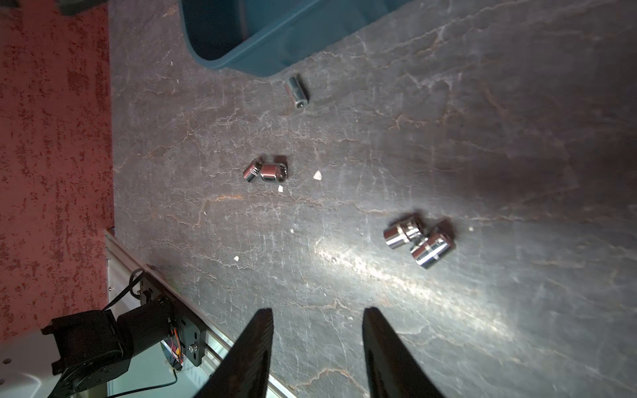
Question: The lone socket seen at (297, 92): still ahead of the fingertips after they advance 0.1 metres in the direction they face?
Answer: Yes.

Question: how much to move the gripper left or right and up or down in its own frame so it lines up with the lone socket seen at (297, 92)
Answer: It's 0.017 metres left and 0.075 metres up.

